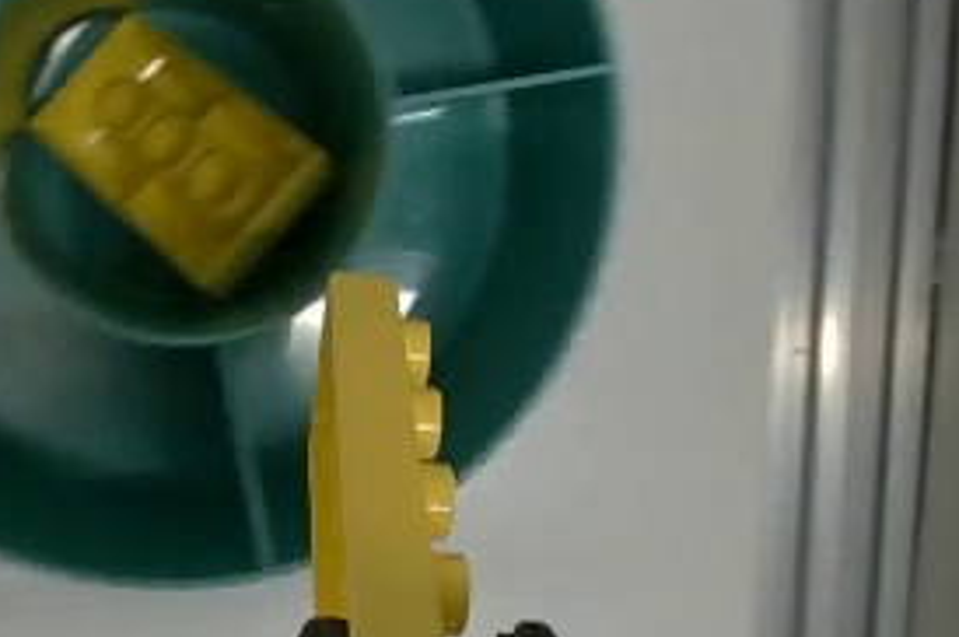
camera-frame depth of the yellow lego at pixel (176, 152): 24.6 centimetres.
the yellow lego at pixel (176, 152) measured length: 4.9 centimetres.
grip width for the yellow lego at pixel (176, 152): 3.1 centimetres.
